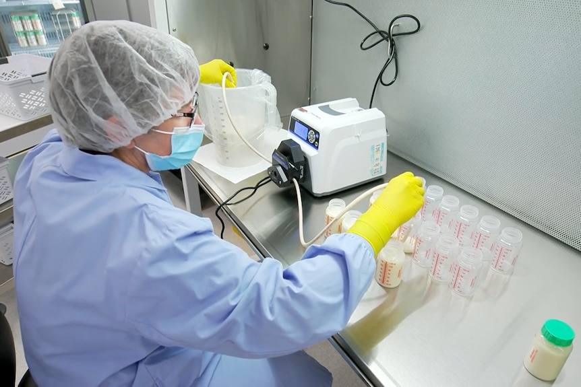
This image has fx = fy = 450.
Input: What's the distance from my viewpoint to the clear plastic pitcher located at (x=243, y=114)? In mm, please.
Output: Approximately 1277 mm.
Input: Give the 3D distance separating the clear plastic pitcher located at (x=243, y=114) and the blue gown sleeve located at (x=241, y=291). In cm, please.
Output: Approximately 68.0 cm.
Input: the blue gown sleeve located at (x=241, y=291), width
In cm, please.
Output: Approximately 16.6 cm.
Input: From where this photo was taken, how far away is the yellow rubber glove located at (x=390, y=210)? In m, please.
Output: Approximately 0.869 m.
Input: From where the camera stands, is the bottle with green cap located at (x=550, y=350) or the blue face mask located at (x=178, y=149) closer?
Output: The bottle with green cap.
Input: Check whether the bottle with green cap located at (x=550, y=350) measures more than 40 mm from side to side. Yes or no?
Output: Yes.
